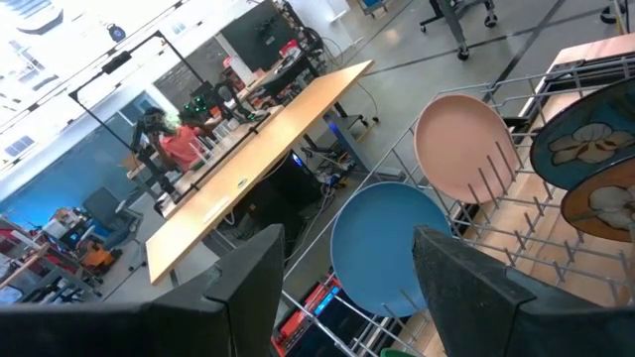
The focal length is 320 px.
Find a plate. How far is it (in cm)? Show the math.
Location: (389, 207)
Opposite edges: (364, 309), (407, 185)
Apparent size = sqrt((407 - 364)^2 + (309 - 185)^2) = 131 px
Physical size: about 19.4 cm
Depth = focal length * physical size / apparent size = 320 * 19.4 / 131 = 47.4 cm
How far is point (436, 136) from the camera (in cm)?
55.4
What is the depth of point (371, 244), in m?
0.48
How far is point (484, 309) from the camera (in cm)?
6.8
